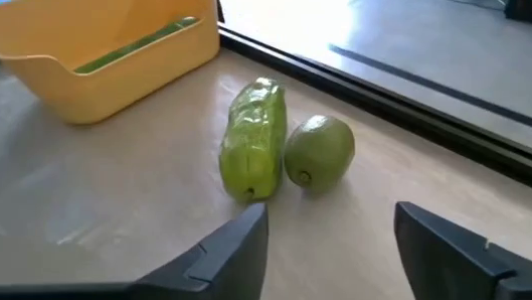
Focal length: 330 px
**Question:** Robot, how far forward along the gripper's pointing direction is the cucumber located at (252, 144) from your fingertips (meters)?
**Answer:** approx. 0.12m

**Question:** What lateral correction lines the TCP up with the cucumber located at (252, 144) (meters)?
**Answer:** 0.05m left

